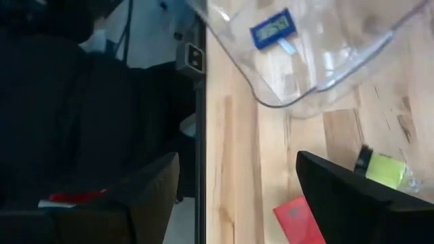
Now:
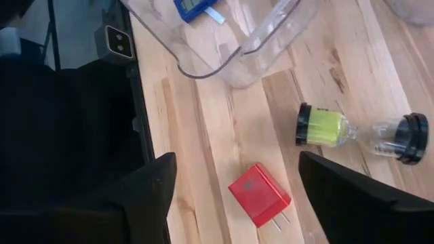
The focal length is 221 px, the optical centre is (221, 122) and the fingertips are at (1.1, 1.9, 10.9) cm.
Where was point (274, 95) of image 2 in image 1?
[334, 131]
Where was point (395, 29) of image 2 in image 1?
out of view
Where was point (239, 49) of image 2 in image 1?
[315, 88]
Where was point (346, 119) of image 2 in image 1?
[410, 170]
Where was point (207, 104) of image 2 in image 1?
[264, 126]
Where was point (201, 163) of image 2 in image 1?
[248, 178]
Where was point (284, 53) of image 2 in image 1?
[351, 92]
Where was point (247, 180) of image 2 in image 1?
[293, 207]
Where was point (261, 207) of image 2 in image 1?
[303, 236]
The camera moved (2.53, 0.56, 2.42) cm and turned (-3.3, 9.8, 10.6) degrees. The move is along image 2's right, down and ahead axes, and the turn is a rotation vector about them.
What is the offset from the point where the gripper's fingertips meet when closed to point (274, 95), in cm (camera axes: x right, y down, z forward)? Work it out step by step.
In image 1: (334, 131)
Lens distortion: small
With the camera's turn undone = (334, 131) rotated by (3.3, -9.8, -10.6) degrees = (289, 102)
Shift in x = 289 - 274 = 15 px
Pixels from centre = 289 - 221 = 68 px
Depth = (focal length * move right - pixels from centre * move ahead) / shift = (221 * 2.53 - 68 * 2.42) / 15 = (559.13 - 164.56) / 15 = 394.57 / 15 = 26.3 cm
Right of the camera = (x - centre x) * depth / focal length = (274 - 221) * 26.3 / 221 = 6.3 cm
Down from the camera = (y - centre y) * depth / focal length = (95 - 122) * 26.3 / 221 = -3.2 cm
From the fingertips = (right, down, depth) - fingertips = (6.3, -3.2, 26.3) - (1.1, 1.9, 10.9) = (5.2, -5.1, 15.4) cm
Is that point where the fingertips would close? no
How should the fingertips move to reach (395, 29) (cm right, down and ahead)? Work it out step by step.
In image 1: out of view, so can't triangulate
Estimated depth ~ 21.8 cm
Right of the camera ~ 17.5 cm
Down from the camera ~ -9.3 cm
From the fingertips = (right, down, depth) - fingertips = (17.5, -9.3, 21.8) - (1.1, 1.9, 10.9) = (16.4, -11.2, 10.9) cm
Is that point where the fingertips would close? no
